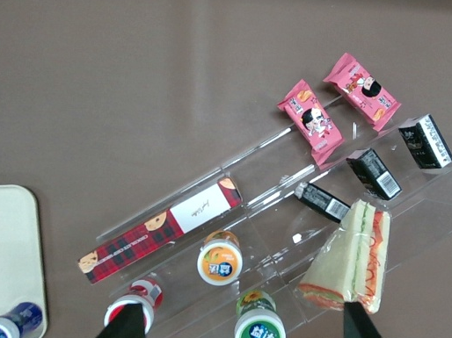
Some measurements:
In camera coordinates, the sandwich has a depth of 35.3 cm.
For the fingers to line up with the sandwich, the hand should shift 9.0 cm right.
